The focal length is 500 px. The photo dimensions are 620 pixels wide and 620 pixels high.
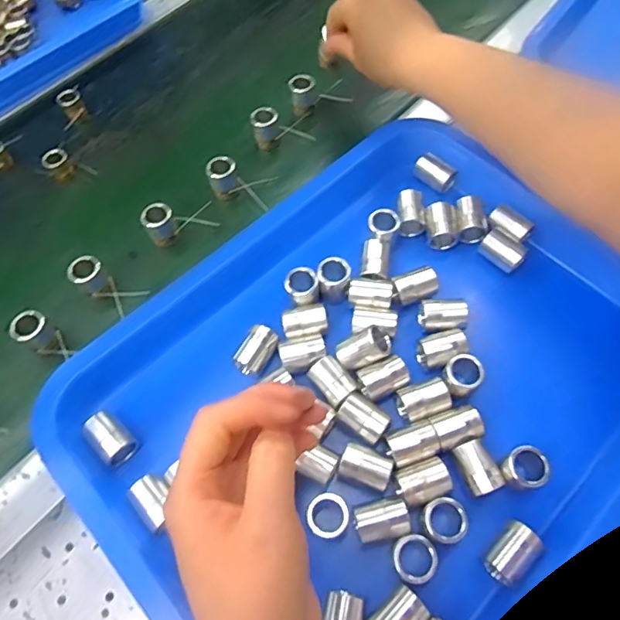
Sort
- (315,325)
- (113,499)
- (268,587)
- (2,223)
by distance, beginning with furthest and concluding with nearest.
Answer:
1. (2,223)
2. (315,325)
3. (113,499)
4. (268,587)

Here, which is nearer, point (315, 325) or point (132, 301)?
point (315, 325)

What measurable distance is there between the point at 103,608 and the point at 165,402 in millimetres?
130

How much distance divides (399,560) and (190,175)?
13.84 inches

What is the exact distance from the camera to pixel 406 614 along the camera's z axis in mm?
265

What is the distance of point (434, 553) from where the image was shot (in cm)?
27.0

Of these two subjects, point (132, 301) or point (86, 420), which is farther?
point (132, 301)

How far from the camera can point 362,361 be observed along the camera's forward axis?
0.33 m

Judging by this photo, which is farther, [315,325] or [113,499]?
[315,325]

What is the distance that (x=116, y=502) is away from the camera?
0.29 m

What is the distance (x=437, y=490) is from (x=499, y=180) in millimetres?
244

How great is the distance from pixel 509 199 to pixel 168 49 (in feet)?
1.29

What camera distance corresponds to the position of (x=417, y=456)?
0.993 ft

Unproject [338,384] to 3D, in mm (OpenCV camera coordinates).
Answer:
(19, 49, 325)

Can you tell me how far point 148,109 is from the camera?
0.49 metres

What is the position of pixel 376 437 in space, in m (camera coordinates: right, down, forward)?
(0.041, 0.079, 0.311)

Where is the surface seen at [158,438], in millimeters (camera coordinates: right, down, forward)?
(-105, 90, 347)

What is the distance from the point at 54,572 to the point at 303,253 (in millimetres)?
287

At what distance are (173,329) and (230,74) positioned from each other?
0.30 metres

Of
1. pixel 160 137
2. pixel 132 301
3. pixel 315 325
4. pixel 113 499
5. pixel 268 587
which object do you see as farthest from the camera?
pixel 160 137

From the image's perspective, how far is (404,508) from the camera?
11.28 inches

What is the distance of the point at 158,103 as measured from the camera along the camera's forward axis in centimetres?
49.6

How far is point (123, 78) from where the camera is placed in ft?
1.68
